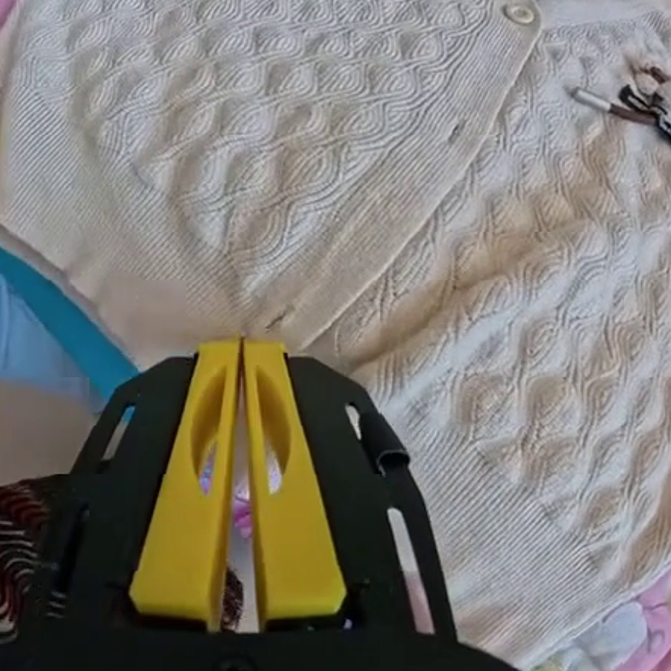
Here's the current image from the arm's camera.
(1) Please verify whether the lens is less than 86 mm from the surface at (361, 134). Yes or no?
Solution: No
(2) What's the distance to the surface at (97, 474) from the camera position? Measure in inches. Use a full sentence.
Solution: The surface at (97, 474) appears at a camera distance of 2.7 in.
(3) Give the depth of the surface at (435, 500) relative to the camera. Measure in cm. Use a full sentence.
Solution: Along the camera's viewing axis, the surface at (435, 500) is 16.2 cm out.
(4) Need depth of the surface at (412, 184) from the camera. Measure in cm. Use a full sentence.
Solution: The surface at (412, 184) lies at roughly 17.2 cm from the camera.
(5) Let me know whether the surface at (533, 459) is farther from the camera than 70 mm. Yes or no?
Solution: Yes
